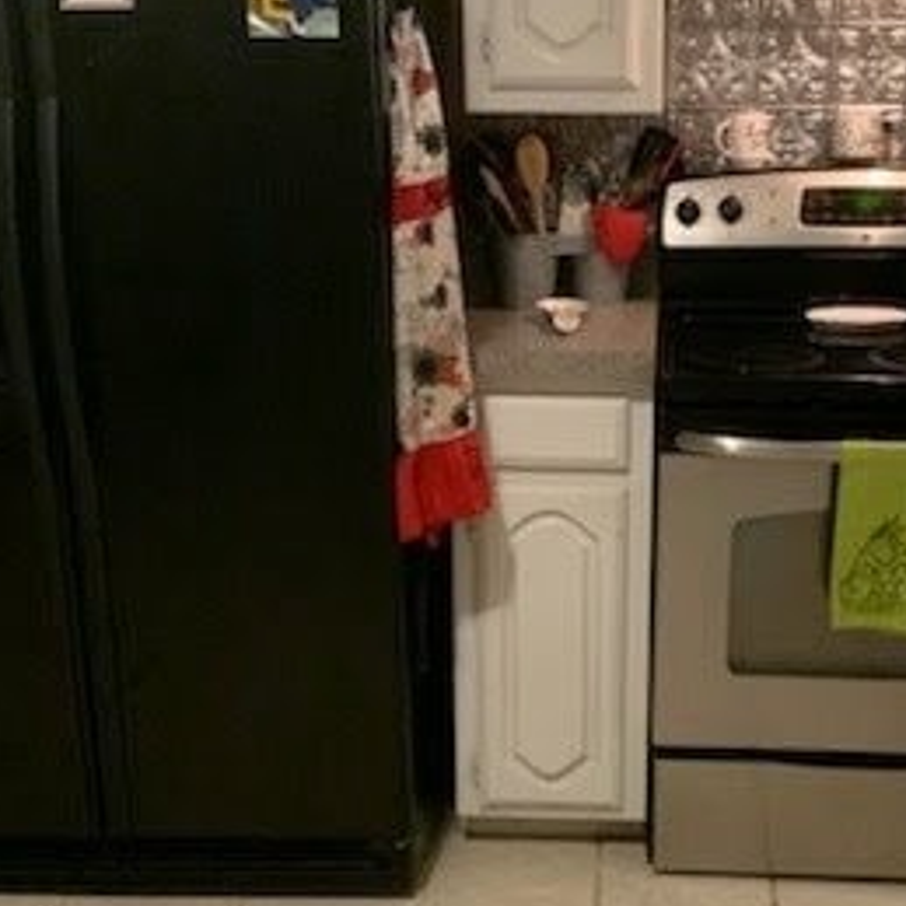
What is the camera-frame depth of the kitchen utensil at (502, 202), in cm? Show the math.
Opposite edges: (486, 162), (518, 235)
True span across the line of sight ≈ 14.3 cm
Span in pixels = √((518 - 486)² + (235 - 162)²) = 80 px
Focal length ≈ 1660 px
Depth = focal length × true span / span in pixels = 1660 × 14.3 / 80 = 296.7 cm
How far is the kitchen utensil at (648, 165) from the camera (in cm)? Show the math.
Opposite edges: (670, 126), (635, 209)
True span across the line of sight ≈ 16.6 cm
Span in pixels = √((670 - 635)² + (209 - 126)²) = 90 px
Depth = focal length × true span / span in pixels = 1660 × 16.6 / 90 = 306.2 cm
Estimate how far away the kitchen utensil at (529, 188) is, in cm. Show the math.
Opposite edges: (530, 130), (534, 232)
True span across the line of sight ≈ 18.7 cm
Span in pixels = √((534 - 530)² + (232 - 130)²) = 102 px
Depth = focal length × true span / span in pixels = 1660 × 18.7 / 102 = 304.3 cm
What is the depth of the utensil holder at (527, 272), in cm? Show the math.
Opposite edges: (527, 232), (527, 312)
True span across the line of sight ≈ 14.4 cm
Span in pixels = 312 - 232 = 80 px
Depth = focal length × true span / span in pixels = 1660 × 14.4 / 80 = 298.8 cm
